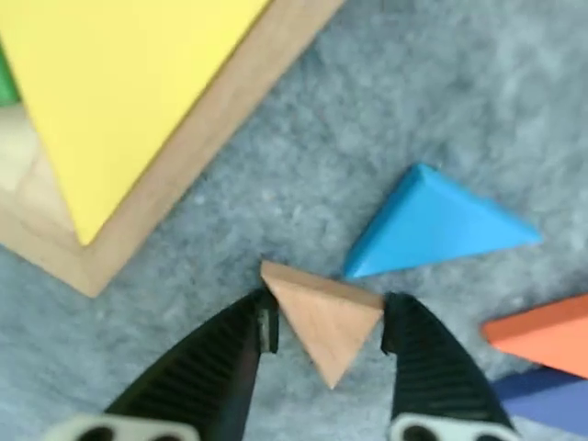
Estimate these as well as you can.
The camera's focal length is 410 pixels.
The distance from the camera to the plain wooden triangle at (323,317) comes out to 11 cm.
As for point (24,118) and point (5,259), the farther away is point (5,259).
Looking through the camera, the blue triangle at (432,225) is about 10 cm away.
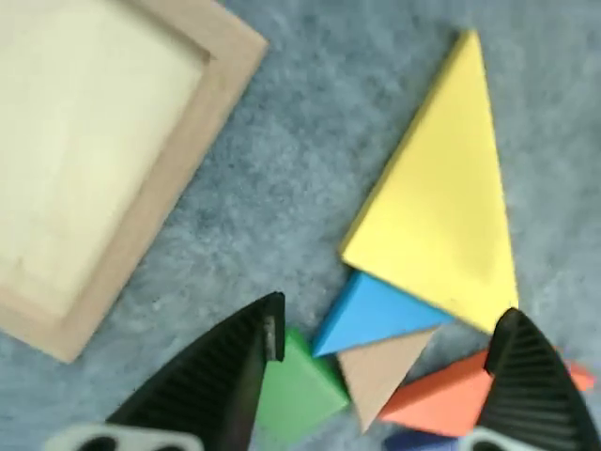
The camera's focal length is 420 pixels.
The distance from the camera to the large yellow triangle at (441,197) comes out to 12 cm.
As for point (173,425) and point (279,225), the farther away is point (279,225).
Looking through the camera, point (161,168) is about 12 cm away.
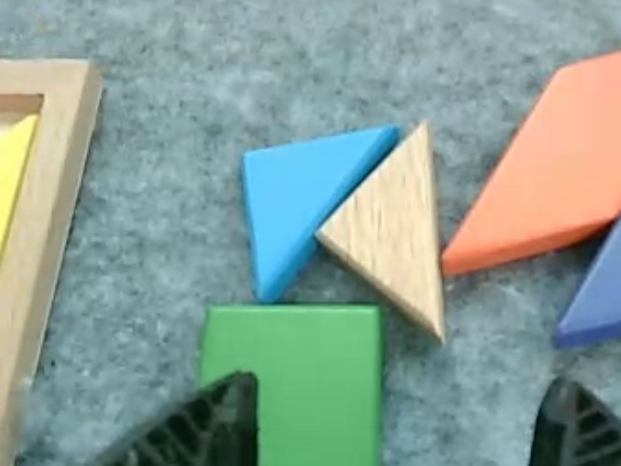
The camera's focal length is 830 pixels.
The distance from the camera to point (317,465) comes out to 15 cm.
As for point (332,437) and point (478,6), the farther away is point (478,6).
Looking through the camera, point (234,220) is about 18 cm away.
